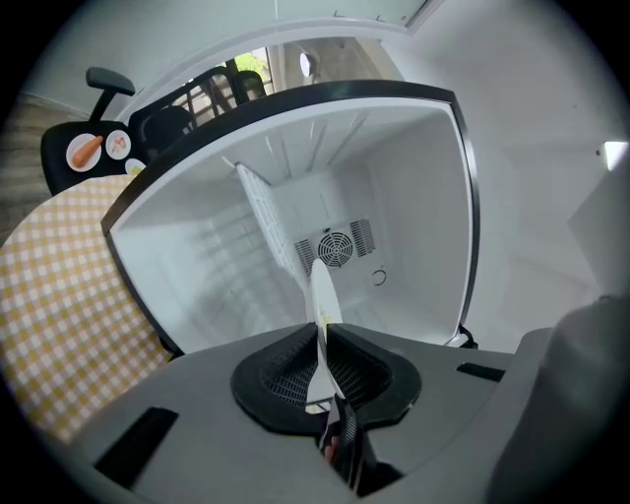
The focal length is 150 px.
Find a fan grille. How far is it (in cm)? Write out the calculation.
Pixel: (335, 248)
Opposite edges: (323, 237), (346, 260)
Size in the image = √((346 − 323)² + (260 − 237)²) = 33 px
Physical size ≈ 7.7 cm
Depth = focal length × physical size / size in the image = 150 × 7.7 / 33 = 35.0 cm
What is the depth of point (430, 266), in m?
0.223
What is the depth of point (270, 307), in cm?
36.4
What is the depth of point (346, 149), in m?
0.187
